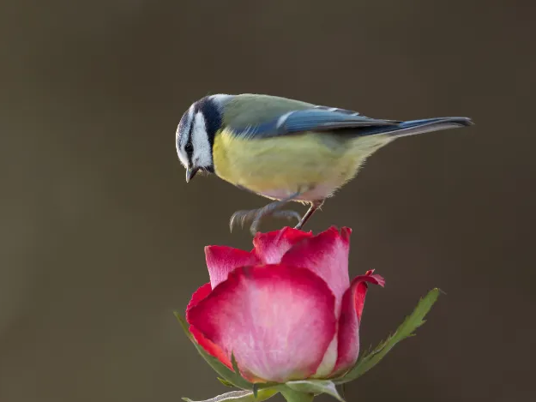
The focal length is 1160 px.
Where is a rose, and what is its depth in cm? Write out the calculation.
Position in the image: (282, 306)
Endpoints: (186, 320), (383, 284)
Span in the image = √((383 - 186)² + (320 - 284)²) = 200 px
Physical span ≈ 7.4 cm
Distance = focal length · physical span / span in the image = 1160 · 7.4 / 200 = 42.9 cm
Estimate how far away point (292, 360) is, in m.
0.42
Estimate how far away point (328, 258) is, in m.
0.43
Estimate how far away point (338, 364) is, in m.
0.43
